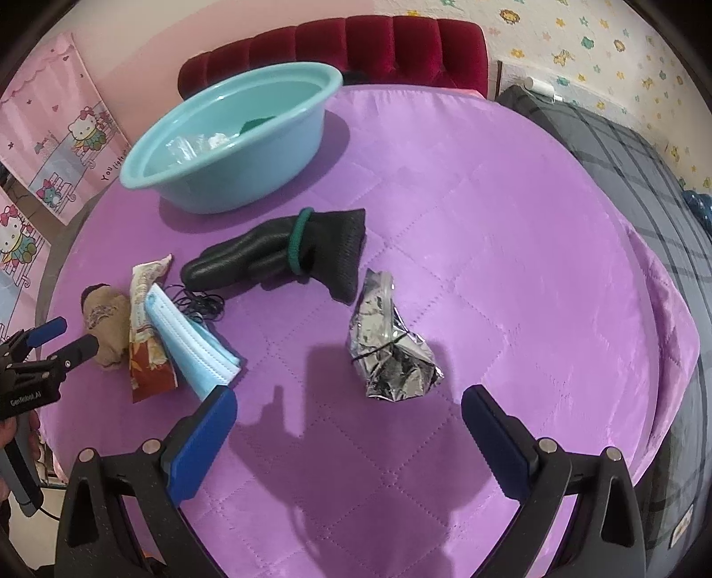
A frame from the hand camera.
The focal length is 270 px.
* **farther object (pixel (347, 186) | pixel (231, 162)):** Pixel (347, 186).
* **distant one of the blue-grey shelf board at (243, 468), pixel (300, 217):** Not in view.
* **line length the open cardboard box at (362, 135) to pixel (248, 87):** Open cardboard box not visible.
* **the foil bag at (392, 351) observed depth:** 14.7 cm.
